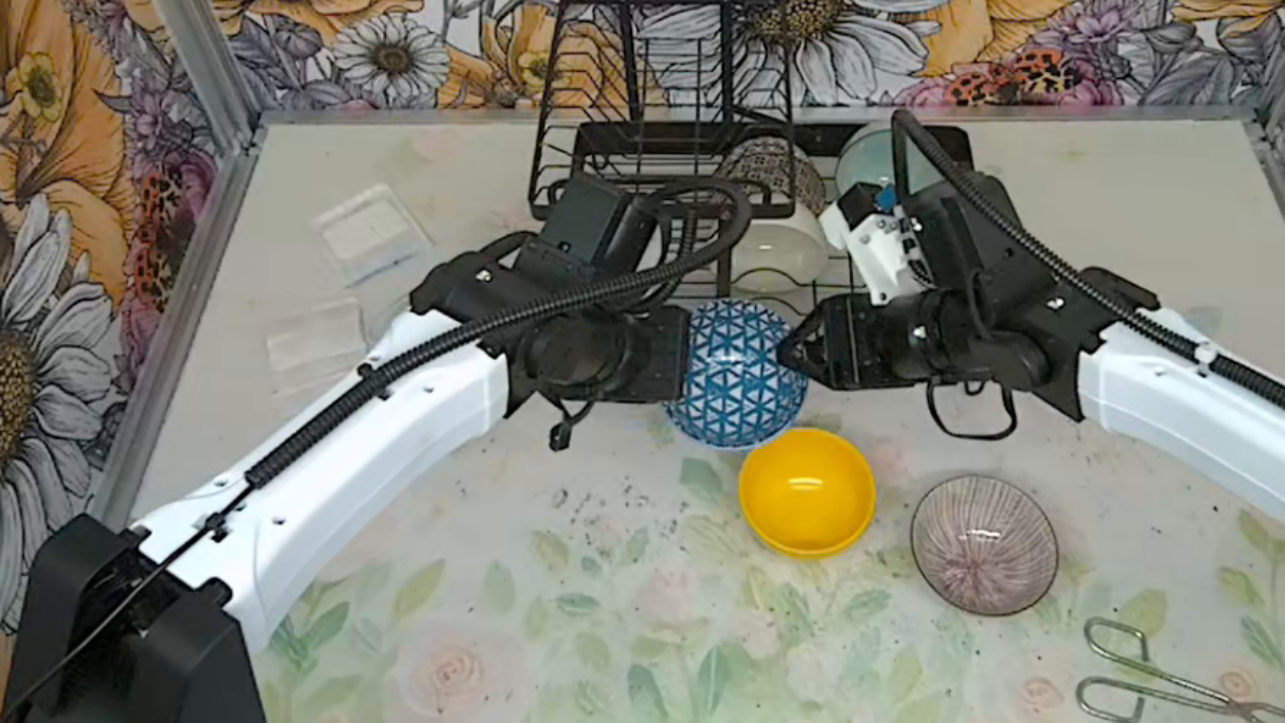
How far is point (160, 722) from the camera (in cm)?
41.9
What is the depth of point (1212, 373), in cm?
55.9
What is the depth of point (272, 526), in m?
0.463
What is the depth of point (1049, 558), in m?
0.862
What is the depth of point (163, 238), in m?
1.127
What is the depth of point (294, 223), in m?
1.129
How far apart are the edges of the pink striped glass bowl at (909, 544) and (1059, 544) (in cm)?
11.9
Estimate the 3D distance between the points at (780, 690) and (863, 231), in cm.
36.3
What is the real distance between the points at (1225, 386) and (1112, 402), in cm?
6.3
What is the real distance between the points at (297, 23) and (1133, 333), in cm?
94.8
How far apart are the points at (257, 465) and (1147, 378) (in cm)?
43.8
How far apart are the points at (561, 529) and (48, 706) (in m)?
0.505
